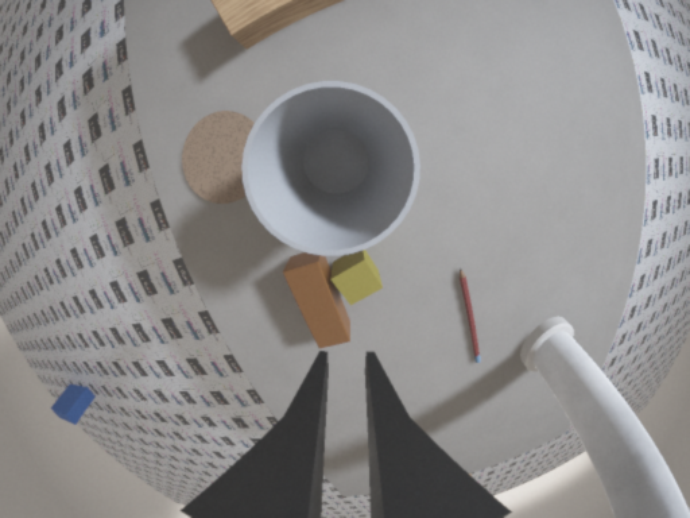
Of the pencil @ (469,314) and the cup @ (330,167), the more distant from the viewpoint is the pencil.
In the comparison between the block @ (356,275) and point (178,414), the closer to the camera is the block @ (356,275).
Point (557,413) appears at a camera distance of 40.4 cm.
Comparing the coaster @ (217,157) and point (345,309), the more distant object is point (345,309).
